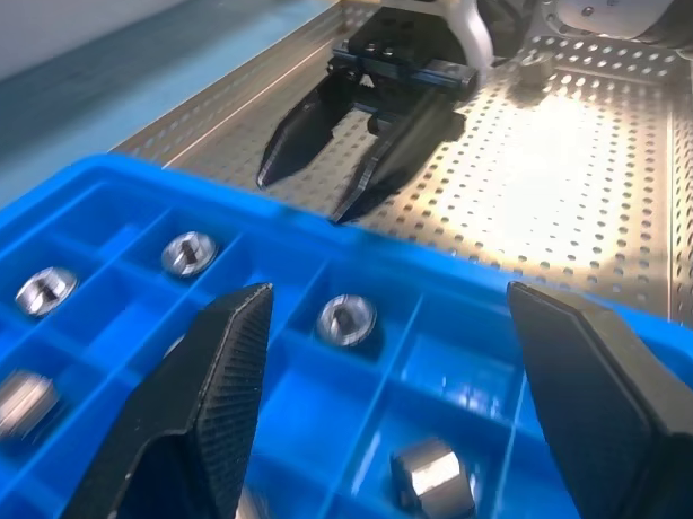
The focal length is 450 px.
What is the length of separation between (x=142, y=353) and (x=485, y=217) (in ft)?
0.810

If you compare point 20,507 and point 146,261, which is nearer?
point 20,507

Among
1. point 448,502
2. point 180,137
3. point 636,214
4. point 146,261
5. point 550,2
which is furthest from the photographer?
point 180,137

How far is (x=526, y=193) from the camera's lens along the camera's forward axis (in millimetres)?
347

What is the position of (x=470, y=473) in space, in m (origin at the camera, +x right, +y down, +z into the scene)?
(0.054, 0.094, 0.192)

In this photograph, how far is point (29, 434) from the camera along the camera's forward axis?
202 millimetres

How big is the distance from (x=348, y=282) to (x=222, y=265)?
0.072 m

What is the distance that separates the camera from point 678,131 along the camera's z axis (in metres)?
0.385

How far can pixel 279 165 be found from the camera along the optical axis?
8.34 inches

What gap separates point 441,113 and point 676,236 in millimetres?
213

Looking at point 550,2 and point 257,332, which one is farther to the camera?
point 550,2

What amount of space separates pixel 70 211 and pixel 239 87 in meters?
0.246

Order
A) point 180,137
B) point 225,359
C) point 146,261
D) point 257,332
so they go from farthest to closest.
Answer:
point 180,137
point 146,261
point 257,332
point 225,359

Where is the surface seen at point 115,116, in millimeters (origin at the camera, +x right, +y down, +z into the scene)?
(-239, -148, 451)

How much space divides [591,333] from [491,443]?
0.137 m

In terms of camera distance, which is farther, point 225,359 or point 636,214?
point 636,214

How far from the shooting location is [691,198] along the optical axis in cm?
30.8

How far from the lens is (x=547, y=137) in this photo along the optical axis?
399mm

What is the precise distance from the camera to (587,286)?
28.1 centimetres

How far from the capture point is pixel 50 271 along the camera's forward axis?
256mm

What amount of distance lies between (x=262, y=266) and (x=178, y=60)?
0.392m

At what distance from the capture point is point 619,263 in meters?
0.294

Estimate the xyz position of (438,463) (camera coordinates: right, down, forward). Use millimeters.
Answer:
(37, 82, 176)
